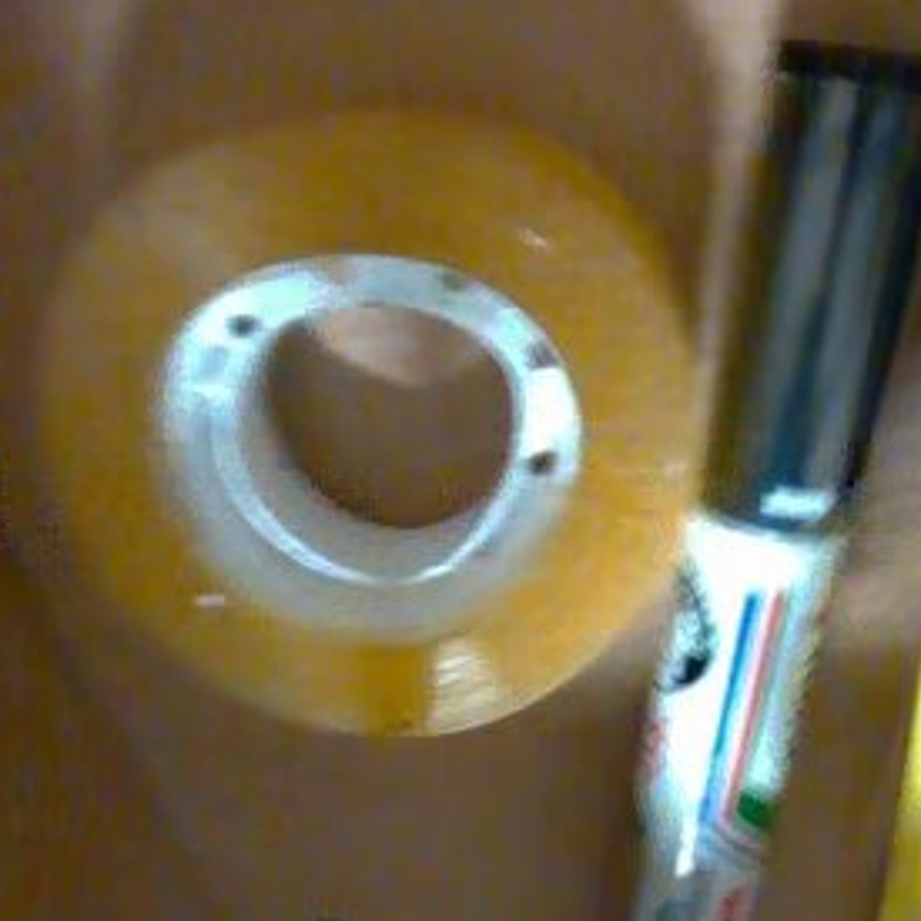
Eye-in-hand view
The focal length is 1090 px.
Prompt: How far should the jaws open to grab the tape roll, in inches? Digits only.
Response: 2

